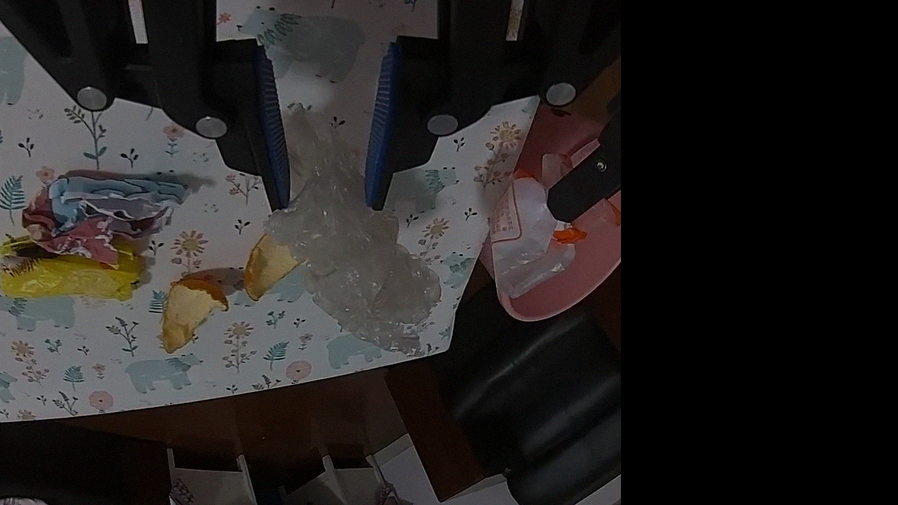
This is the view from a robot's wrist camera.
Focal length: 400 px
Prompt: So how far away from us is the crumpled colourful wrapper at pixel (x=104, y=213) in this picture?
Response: Depth: 18 cm.

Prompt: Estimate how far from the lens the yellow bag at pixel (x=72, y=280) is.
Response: The yellow bag at pixel (x=72, y=280) sits about 20 cm away.

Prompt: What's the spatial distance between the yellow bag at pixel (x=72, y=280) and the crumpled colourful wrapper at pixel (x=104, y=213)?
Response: My estimate is 6 cm.

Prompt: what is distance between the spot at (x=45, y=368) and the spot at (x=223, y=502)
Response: Close to 140 cm.

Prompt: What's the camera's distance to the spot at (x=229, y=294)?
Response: Approximately 28 cm.

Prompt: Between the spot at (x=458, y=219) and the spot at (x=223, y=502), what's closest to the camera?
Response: Looks like the spot at (x=458, y=219).

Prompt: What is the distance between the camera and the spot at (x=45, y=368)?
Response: Its depth is about 26 cm.

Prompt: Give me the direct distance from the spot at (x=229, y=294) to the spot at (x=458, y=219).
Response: I get 19 cm.

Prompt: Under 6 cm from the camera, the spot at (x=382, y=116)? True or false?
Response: False

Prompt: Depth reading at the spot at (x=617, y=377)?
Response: Looks like 109 cm.

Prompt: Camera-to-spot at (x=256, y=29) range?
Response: Estimated at 17 cm.

